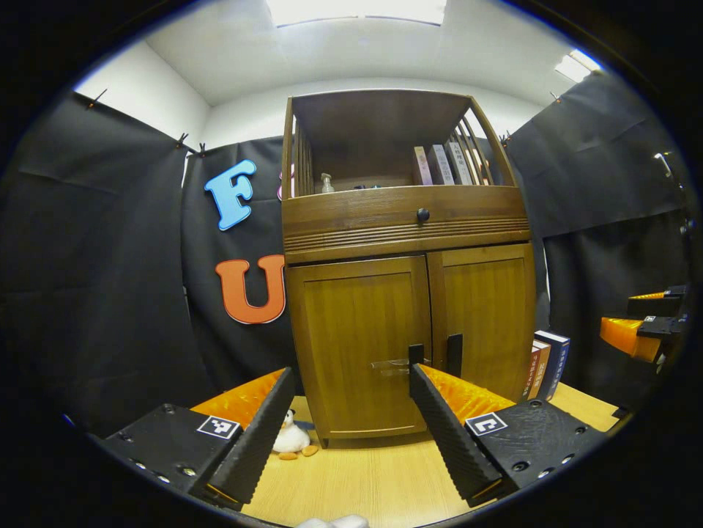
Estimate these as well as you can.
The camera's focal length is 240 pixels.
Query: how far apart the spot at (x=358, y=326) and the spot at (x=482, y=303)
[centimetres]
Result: approximately 25.6 centimetres
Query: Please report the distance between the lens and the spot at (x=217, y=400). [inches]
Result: approximately 3.3 inches
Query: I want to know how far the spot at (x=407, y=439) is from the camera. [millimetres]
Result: approximately 434 millimetres
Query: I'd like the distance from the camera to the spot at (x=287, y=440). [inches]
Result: approximately 15.9 inches
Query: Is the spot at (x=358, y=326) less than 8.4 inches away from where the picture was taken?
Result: no
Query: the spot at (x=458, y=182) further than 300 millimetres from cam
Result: yes
